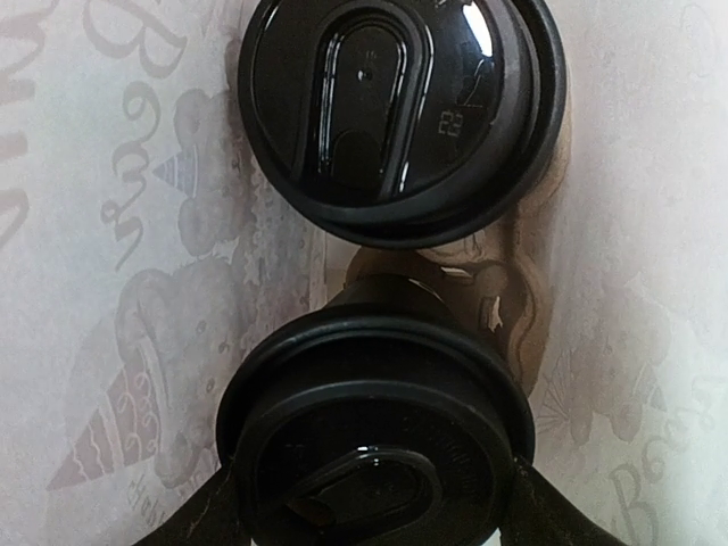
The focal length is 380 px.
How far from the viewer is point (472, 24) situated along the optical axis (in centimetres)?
7.7

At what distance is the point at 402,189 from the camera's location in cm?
9.4

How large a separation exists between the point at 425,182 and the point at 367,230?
0.069 feet

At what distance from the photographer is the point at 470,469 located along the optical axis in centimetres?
7.5

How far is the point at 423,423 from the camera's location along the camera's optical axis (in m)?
0.074

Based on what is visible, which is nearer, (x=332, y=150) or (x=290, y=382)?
(x=290, y=382)

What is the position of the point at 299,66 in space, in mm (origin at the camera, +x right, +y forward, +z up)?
(-19, 91, 58)

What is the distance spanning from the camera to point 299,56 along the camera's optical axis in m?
0.090

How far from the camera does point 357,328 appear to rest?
83 mm

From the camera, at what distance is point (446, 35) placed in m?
0.079

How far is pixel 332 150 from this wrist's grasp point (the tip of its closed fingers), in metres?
0.088

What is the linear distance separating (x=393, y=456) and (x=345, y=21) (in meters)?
0.105

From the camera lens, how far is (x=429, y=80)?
0.276 ft

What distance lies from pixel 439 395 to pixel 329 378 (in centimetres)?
2.2

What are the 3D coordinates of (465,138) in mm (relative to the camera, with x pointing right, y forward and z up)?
(23, 86, 34)

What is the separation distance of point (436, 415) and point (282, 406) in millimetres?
31

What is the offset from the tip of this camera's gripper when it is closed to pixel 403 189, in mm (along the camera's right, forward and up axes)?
(7, 1, 76)

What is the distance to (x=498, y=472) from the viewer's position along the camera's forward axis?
0.074m

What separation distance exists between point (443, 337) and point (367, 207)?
0.037 m

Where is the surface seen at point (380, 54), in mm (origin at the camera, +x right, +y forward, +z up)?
(2, 86, 57)

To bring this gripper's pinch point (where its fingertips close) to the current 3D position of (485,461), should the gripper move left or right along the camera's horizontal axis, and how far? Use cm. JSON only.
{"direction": "right", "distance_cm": 2.4}

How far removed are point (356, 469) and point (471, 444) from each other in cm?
2.5

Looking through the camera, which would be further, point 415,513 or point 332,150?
point 332,150

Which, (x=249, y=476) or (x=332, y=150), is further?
(x=332, y=150)
